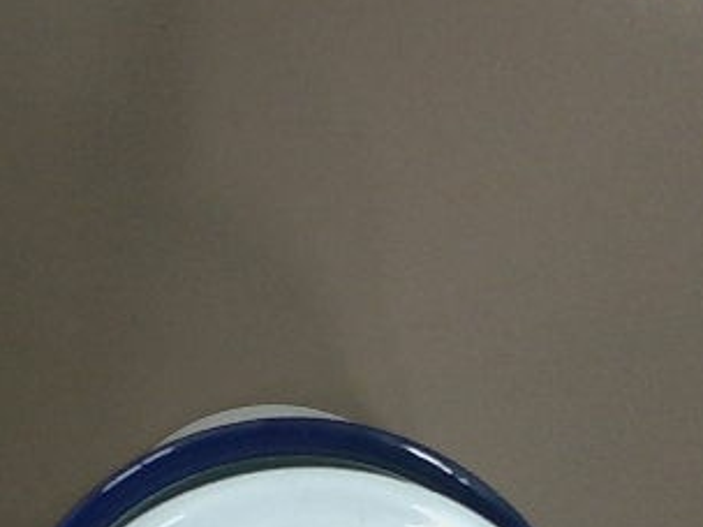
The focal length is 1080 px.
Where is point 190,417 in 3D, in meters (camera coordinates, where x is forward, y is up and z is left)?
(0.285, -0.041, 0.043)

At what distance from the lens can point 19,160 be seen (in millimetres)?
283

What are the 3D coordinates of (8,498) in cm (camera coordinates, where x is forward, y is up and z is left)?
(27.8, -6.3, 9.2)

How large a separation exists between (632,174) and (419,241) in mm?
61

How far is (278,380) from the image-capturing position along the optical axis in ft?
0.945

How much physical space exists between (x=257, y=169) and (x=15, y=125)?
6.6 cm

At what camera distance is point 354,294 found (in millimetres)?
291

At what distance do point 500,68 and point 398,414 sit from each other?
0.098 m

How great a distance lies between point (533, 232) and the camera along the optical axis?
297 millimetres

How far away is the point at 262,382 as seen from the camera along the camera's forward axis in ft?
0.943

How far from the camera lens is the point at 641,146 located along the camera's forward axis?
30.1 centimetres

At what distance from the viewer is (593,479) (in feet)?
0.972

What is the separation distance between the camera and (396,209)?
0.963ft

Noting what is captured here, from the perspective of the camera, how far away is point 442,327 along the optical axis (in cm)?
29.4

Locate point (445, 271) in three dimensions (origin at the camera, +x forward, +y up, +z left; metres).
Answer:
(0.294, -0.002, -0.025)

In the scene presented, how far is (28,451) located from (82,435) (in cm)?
1.5

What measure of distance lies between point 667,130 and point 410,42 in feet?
0.241

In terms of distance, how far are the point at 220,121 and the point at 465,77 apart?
6.7 centimetres
